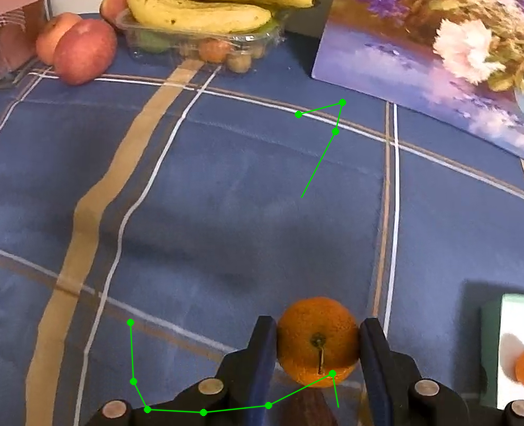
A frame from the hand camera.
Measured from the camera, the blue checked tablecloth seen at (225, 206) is 244 millimeters away.
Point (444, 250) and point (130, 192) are 261 millimeters apart.
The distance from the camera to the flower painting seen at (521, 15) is 206 millimeters.
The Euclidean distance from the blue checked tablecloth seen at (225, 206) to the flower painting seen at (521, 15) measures 349 millimeters.
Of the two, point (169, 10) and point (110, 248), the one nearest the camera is point (110, 248).
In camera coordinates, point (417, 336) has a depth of 205 millimeters.
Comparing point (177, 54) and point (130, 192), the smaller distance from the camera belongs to point (130, 192).
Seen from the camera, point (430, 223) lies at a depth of 251 millimeters.
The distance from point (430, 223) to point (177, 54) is 323 millimeters.
